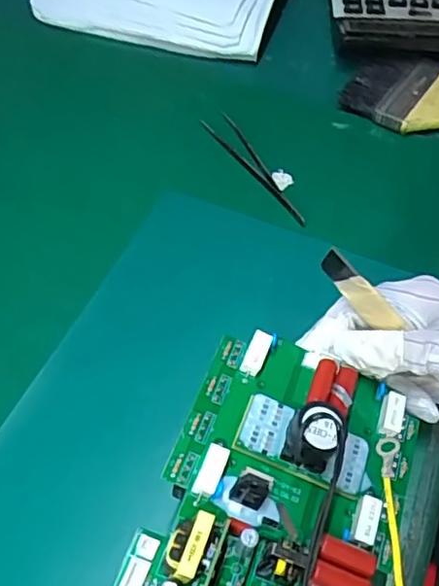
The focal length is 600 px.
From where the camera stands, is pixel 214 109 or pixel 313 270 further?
pixel 214 109

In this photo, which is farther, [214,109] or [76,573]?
[214,109]

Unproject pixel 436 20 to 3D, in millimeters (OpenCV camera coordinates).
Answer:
(203, -253, 552)

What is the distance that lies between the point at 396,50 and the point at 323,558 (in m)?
0.432

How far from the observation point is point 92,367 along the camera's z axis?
1.290 feet

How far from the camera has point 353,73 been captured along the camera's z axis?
0.520 metres

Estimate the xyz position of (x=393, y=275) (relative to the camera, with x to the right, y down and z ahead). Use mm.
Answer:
(123, -12, 413)

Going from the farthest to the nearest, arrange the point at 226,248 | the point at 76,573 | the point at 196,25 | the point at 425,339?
the point at 196,25 → the point at 226,248 → the point at 76,573 → the point at 425,339

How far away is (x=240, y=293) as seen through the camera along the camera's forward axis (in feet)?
1.347

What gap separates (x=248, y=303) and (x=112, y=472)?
0.138m

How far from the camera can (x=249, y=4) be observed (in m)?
0.533

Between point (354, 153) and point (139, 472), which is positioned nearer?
point (139, 472)

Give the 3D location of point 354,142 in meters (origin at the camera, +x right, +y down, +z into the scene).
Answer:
(0.111, -0.122, 0.486)

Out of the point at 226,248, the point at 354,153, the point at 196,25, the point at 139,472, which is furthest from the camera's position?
the point at 196,25

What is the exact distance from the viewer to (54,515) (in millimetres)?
352

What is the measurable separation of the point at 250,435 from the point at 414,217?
0.766 ft

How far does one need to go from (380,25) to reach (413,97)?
3.23 inches

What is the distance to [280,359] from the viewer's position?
31.9cm

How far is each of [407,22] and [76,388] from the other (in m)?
0.426

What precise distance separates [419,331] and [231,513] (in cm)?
13.1

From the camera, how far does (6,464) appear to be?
0.358 m

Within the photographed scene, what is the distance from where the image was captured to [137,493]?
36.2 cm

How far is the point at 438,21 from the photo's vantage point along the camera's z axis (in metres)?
0.549
